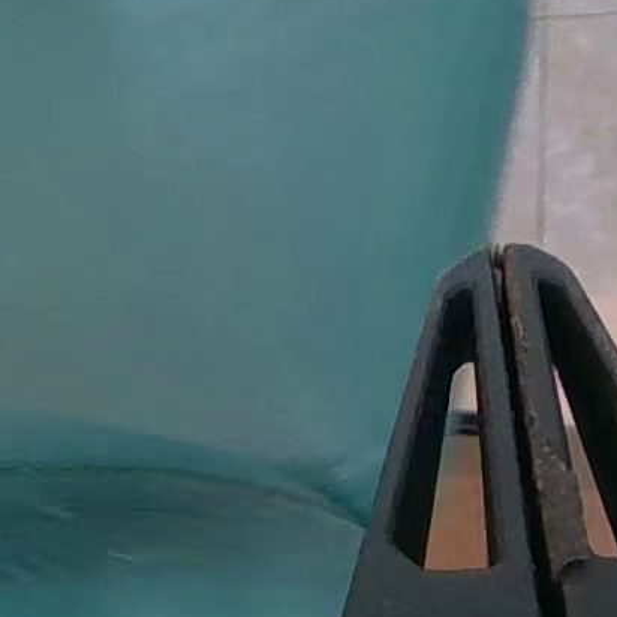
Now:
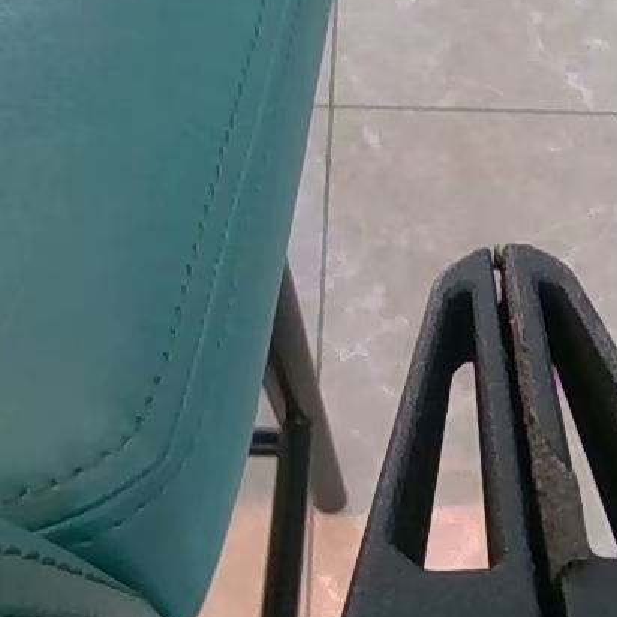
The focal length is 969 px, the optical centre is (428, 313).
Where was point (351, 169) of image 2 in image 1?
[562, 68]
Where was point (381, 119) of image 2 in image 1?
[589, 24]
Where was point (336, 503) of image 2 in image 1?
hidden
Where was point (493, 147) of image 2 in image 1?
out of view
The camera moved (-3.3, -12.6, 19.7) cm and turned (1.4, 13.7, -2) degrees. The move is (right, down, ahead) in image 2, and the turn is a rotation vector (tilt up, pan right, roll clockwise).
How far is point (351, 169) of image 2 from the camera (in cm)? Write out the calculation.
Match in image 1: (562, 68)
Lens distortion: small
With the camera's turn undone = (562, 68) rotated by (-1.4, -13.7, 2) degrees = (337, 95)
Shift in y = 95 - 169 = -74 px
Pixels from centre = 95 - 313 = -218 px
Depth = (focal length * move down - pixels from centre * move ahead) / shift = (969 * (-12.6) - (-218) * 19.7) / (-74) = (-12209.4 - (-4294.6)) / (-74) = -7914.8 / (-74) = 107.0 cm
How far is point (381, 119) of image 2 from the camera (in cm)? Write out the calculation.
Match in image 1: (589, 24)
Lens distortion: small
With the camera's turn undone = (589, 24) rotated by (-1.4, -13.7, 2) degrees = (365, 55)
Shift in y = 55 - 119 = -64 px
Pixels from centre = 55 - 313 = -258 px
Depth = (focal length * move down - pixels from centre * move ahead) / shift = (969 * (-12.6) - (-258) * 19.7) / (-64) = (-12209.4 - (-5082.6)) / (-64) = -7126.8 / (-64) = 111.4 cm
